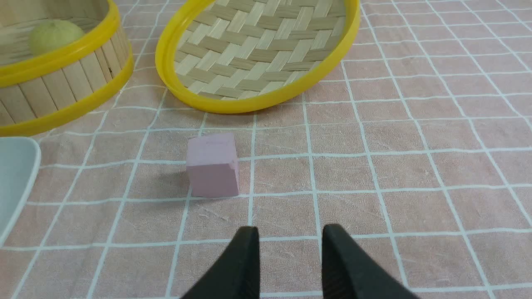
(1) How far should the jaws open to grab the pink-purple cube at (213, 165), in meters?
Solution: Around 0.037 metres, I'd say.
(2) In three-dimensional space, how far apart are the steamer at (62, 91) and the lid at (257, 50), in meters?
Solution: My estimate is 0.196 metres.
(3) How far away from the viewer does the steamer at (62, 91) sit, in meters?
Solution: Depth: 0.351 metres.
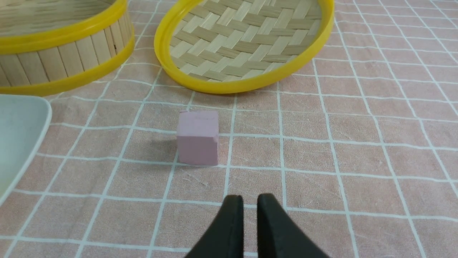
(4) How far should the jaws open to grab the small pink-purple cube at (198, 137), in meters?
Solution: Around 0.034 metres, I'd say.
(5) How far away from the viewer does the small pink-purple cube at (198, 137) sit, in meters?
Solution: Depth: 0.262 metres.
